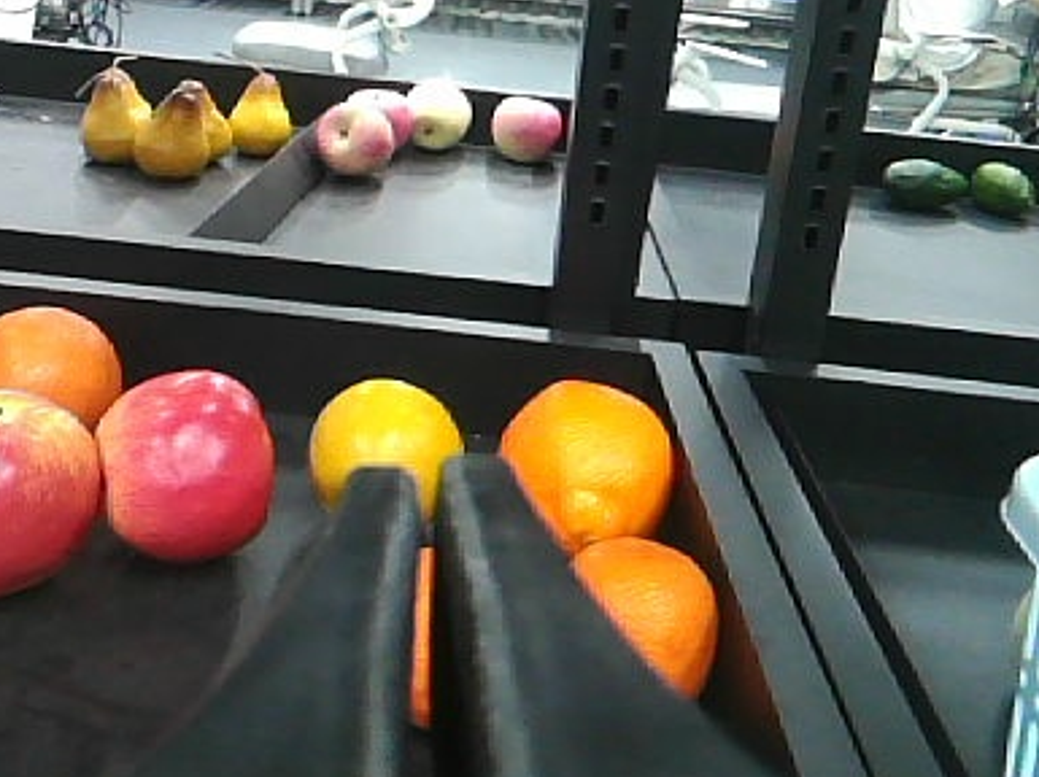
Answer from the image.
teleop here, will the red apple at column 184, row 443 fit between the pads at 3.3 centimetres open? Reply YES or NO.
NO.

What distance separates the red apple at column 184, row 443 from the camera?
Somewhere near 62.8 centimetres.

